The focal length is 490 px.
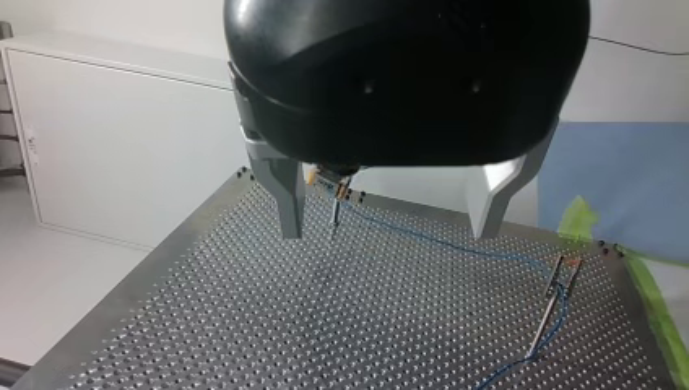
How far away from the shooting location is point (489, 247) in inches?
37.04

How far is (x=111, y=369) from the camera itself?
0.577 metres

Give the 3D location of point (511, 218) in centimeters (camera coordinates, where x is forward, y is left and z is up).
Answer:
(149.6, -48.7, -2.5)

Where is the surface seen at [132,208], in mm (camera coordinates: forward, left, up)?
(1820, 800, 6)

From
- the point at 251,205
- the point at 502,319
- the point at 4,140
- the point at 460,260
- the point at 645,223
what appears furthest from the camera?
the point at 4,140

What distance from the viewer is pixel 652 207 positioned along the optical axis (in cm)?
119.0

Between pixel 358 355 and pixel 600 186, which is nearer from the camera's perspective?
pixel 358 355

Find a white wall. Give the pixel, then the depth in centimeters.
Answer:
(122, 20), 174.8 centimeters

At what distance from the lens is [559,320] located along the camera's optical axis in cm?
74.7

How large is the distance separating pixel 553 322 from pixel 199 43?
1484mm

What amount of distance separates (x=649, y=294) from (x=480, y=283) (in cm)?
30.9

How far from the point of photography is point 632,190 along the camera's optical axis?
4.021ft

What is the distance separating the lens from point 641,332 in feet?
2.538

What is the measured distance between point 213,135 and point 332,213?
795mm

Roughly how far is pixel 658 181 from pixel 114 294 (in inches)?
48.58

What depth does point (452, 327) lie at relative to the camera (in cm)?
72.5

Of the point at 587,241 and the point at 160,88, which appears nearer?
the point at 587,241

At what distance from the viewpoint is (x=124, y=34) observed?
1.773 m

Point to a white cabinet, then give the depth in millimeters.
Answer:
[114,153], 1721 millimeters

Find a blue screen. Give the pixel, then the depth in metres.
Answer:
[618, 177], 1.254 metres
